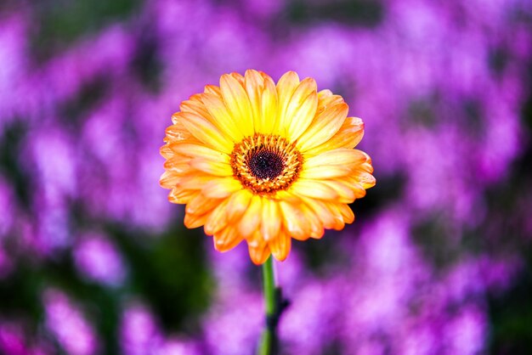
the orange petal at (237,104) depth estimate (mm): 340
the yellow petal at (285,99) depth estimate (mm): 343
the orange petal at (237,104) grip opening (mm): 10
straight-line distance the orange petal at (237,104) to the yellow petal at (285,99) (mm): 21
